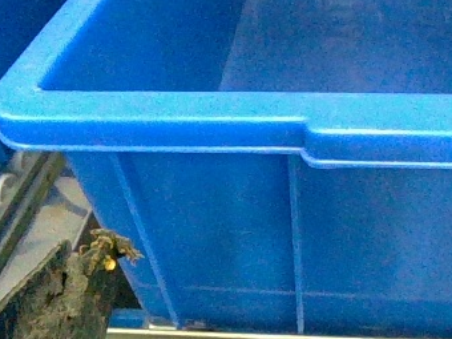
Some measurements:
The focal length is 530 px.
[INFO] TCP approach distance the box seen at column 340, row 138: 6.9 centimeters.
